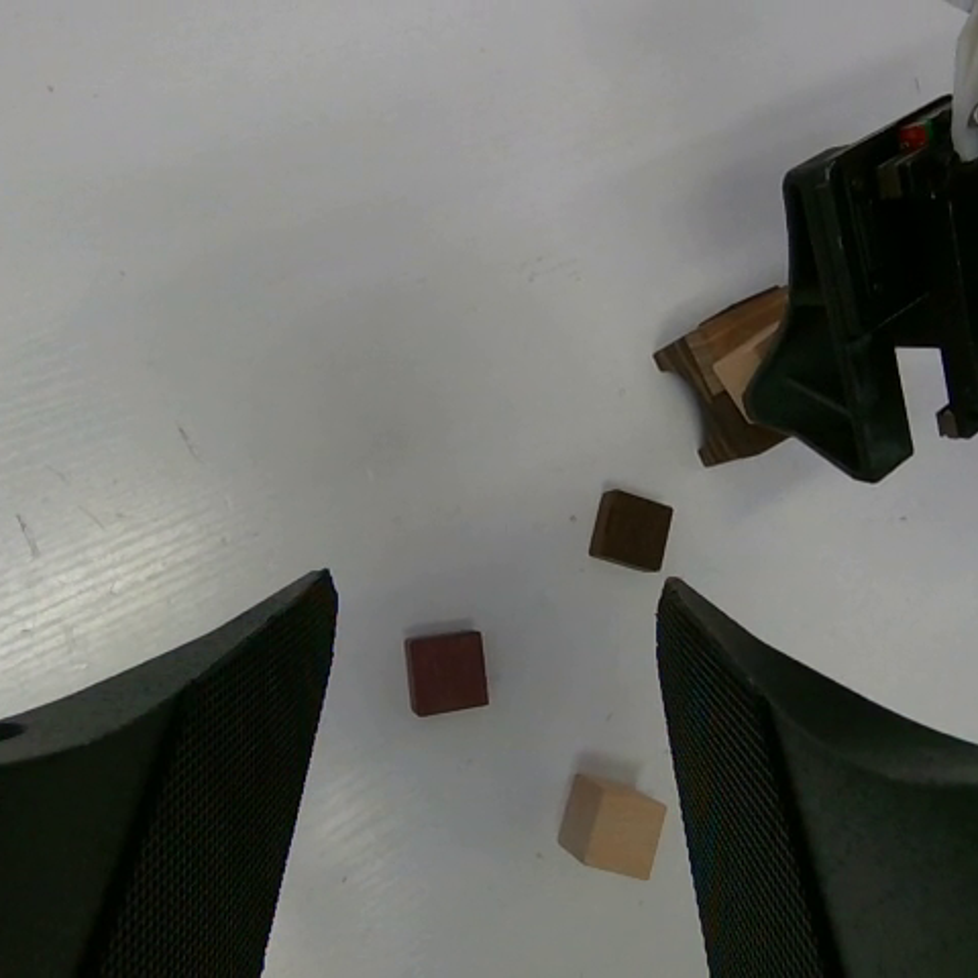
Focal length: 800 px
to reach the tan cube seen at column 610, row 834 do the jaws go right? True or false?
True.
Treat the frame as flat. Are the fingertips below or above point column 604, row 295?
The fingertips appear below point column 604, row 295 in the frame.
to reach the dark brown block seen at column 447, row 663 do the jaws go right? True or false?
False.
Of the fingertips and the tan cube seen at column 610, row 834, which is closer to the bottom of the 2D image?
The tan cube seen at column 610, row 834 is closer to the bottom edge than the fingertips.
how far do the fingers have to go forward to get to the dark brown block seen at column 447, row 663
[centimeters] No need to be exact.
That'd be 7 centimeters.
